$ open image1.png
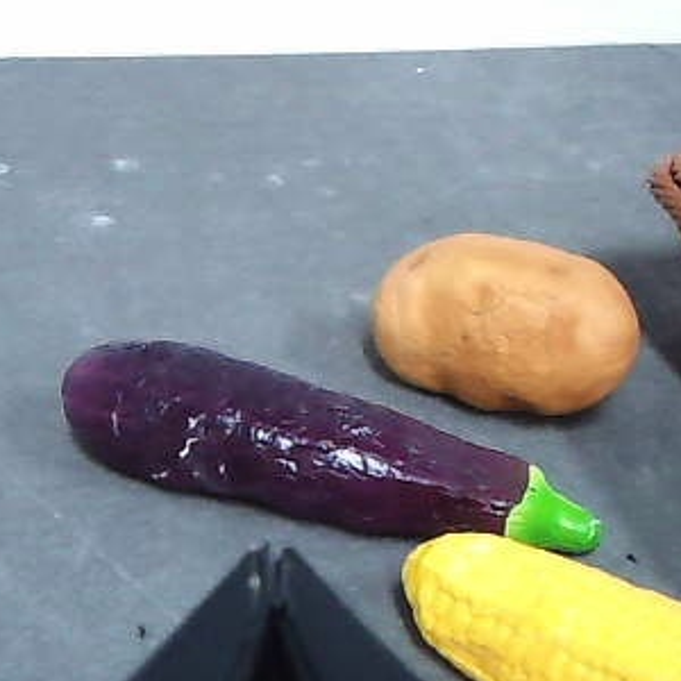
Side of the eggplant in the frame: left.
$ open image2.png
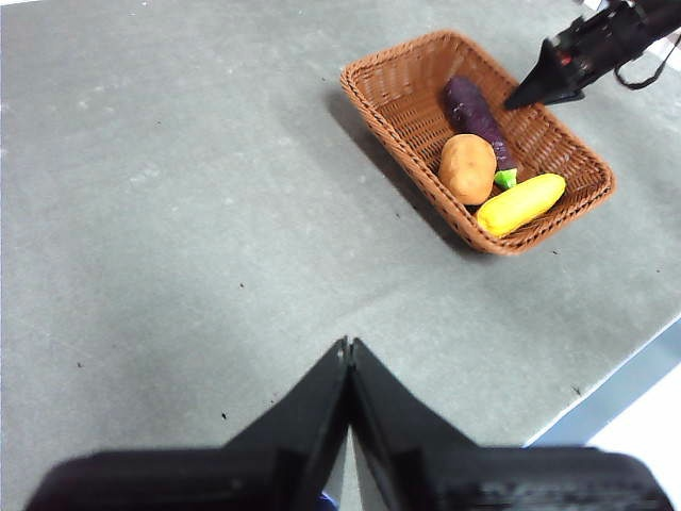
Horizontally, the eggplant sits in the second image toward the right.
